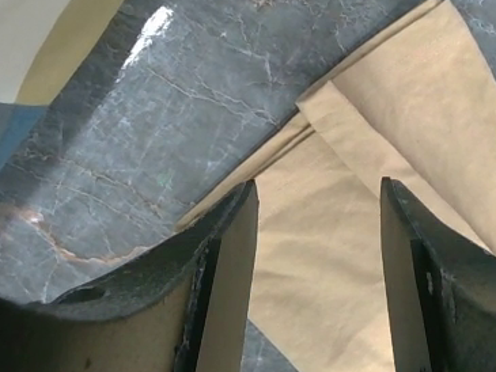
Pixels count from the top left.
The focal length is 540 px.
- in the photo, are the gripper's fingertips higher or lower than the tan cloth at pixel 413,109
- lower
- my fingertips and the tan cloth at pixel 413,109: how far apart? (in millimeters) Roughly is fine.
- about 167 mm
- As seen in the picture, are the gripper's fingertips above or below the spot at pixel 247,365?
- above
